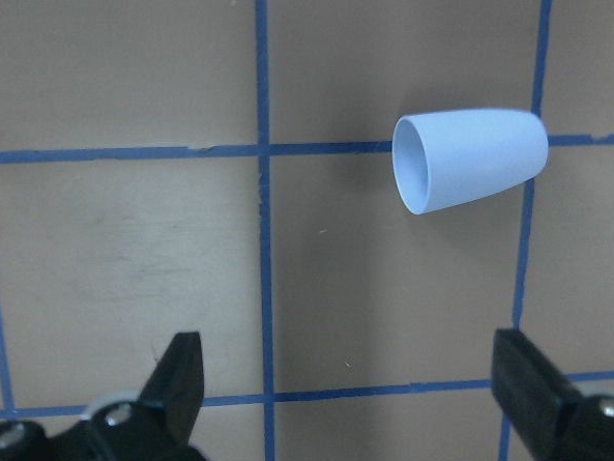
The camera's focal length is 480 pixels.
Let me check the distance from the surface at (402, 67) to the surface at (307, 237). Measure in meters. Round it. 0.17 m.
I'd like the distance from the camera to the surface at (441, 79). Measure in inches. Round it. 16 in.
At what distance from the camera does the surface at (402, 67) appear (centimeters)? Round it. 41 cm.
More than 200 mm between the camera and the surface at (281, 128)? Yes.
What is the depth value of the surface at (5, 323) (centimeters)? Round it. 44 cm.
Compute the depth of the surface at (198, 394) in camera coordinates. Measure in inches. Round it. 6 in.
